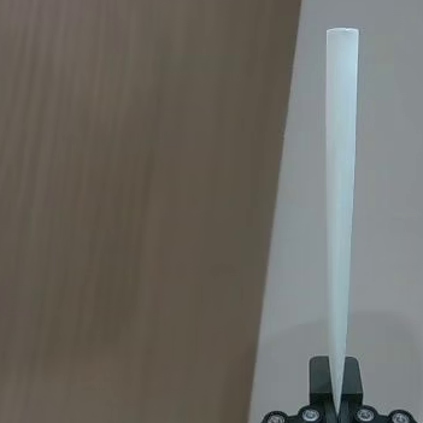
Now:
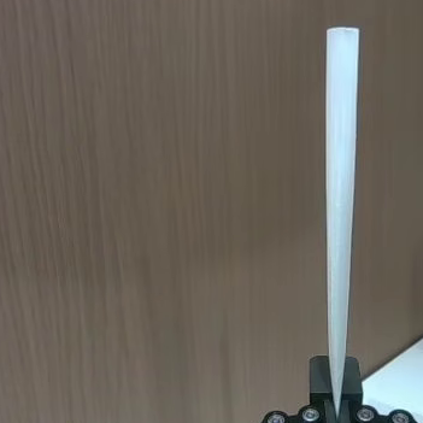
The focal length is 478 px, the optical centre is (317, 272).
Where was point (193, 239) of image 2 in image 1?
out of view
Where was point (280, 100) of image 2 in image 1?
[94, 213]
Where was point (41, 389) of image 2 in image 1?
out of view
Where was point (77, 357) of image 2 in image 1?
out of view
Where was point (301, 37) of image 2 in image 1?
[127, 157]
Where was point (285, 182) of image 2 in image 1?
[87, 297]
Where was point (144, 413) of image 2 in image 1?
out of view
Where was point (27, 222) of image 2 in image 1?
out of view
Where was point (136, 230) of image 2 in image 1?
out of view
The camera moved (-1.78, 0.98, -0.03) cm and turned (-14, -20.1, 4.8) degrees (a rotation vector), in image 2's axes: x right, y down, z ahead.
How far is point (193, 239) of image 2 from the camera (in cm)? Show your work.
Same point in image 1: out of view, so can't triangulate
Estimated depth ~ 35.7 cm
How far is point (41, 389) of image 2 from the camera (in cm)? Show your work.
Same point in image 1: out of view, so can't triangulate
Estimated depth ~ 28.4 cm
